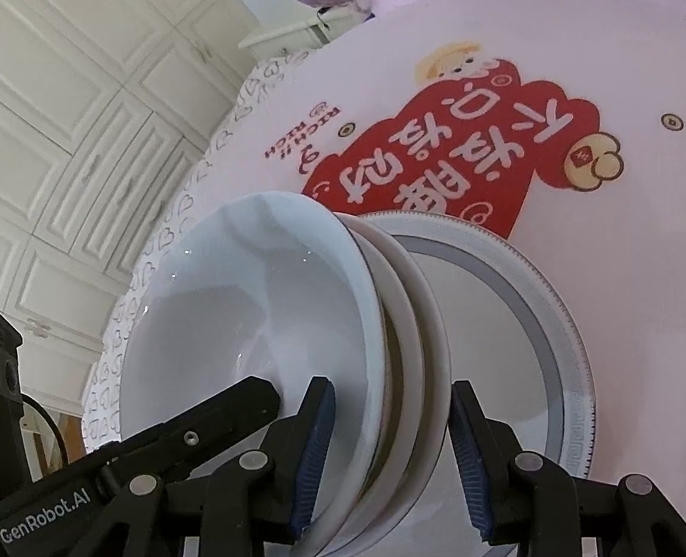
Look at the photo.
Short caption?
Gripper holding stacked white bowls
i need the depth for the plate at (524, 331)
Approximately 5.6 inches
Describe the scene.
A black gripper holds a tilted stack of white bowls beside a white plate with a grey ring. They are over a table with a pink cloth that has a red printed design with white characters. White panelled cabinets stand in the background.
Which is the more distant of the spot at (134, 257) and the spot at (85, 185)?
The spot at (134, 257)
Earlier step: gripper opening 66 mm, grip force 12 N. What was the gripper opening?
66 mm
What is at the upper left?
It is a set of white cabinets with panelled doors and drawers.
